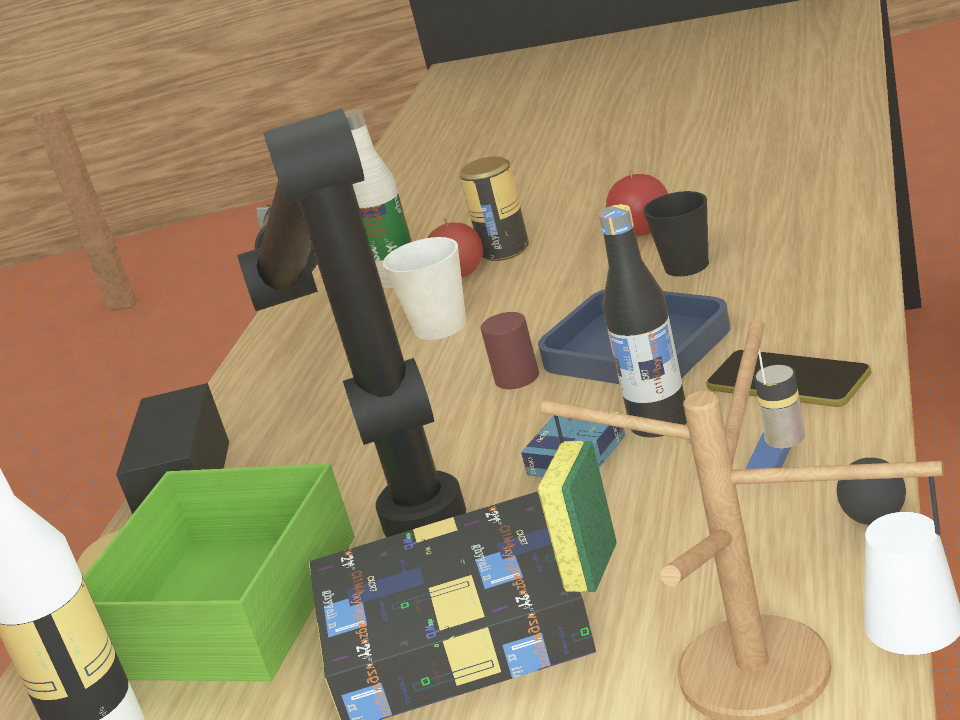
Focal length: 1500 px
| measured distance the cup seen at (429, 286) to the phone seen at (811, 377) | 0.5m. |
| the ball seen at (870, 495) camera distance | 1.2m. |
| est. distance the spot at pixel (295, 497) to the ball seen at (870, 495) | 0.5m. |
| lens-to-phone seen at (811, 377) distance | 1.5m. |
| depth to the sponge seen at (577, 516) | 1.0m. |
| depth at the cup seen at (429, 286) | 1.7m. |
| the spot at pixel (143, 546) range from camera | 1.4m. |
